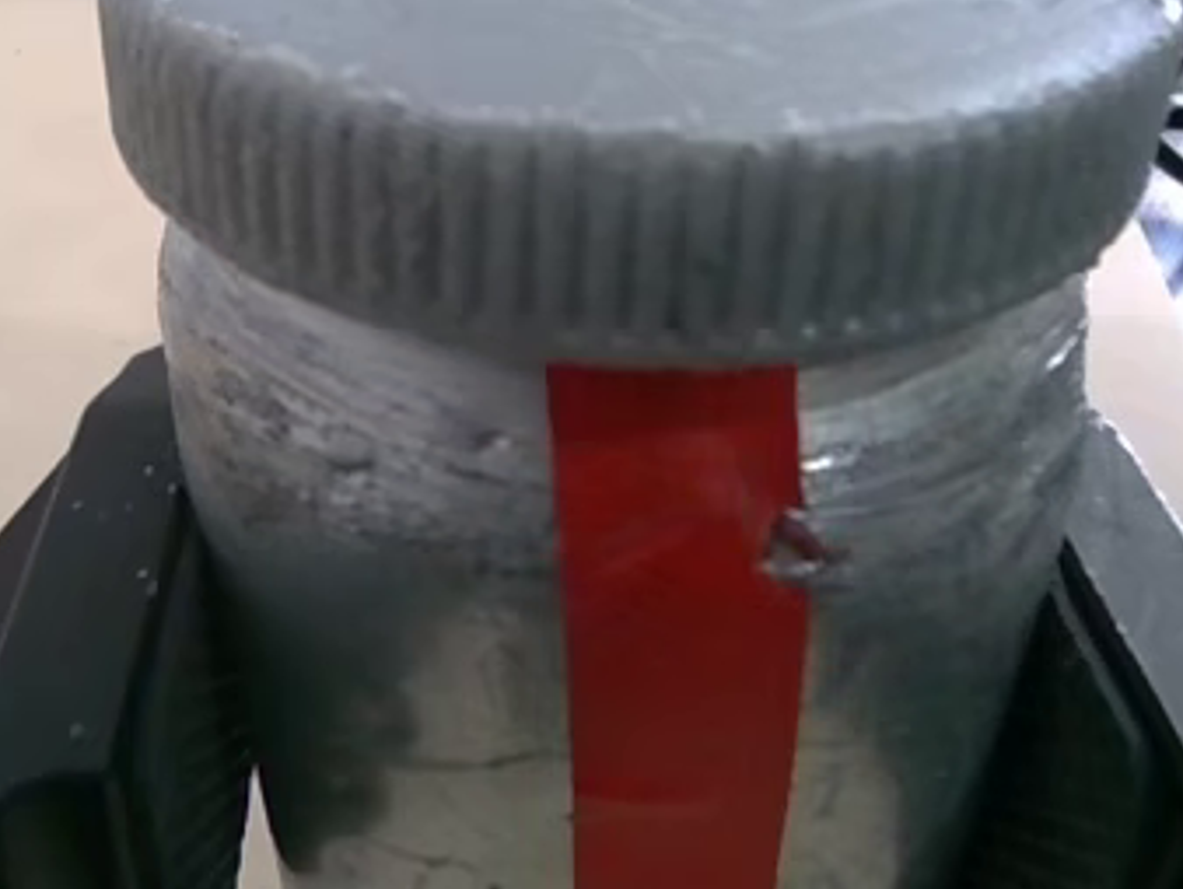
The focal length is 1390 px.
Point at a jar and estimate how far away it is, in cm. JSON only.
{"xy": [537, 327], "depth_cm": 5.4}
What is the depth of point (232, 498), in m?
0.07
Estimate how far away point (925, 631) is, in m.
0.06
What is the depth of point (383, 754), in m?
0.07
